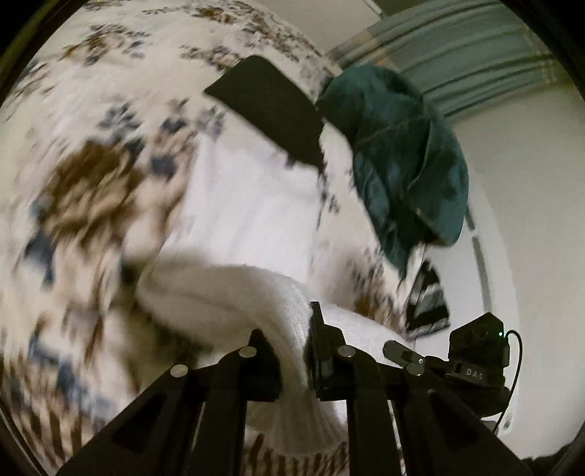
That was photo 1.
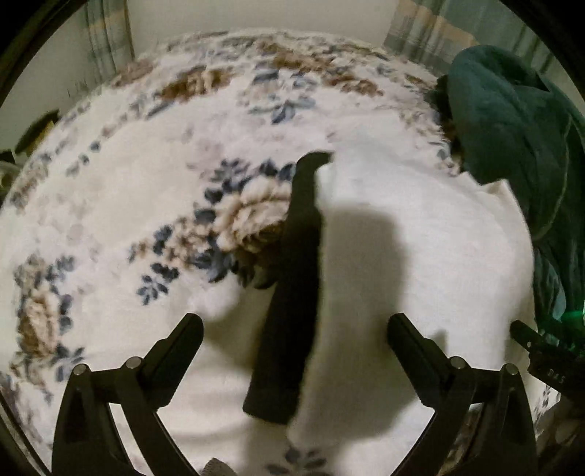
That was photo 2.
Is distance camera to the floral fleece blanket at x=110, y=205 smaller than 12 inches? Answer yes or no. Yes.
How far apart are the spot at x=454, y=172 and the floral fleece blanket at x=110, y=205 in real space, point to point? 17.0 inches.
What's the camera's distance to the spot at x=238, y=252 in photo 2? 6.7 inches.
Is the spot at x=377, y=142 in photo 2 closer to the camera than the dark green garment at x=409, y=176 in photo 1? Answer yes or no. Yes.
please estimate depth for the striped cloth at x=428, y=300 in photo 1 28.4 inches.
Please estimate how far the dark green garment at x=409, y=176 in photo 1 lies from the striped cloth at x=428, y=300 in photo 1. 18.1 inches.
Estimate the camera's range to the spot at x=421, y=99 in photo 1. 28.5 inches.
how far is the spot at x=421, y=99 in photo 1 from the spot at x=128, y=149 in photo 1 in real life 42.7 inches.
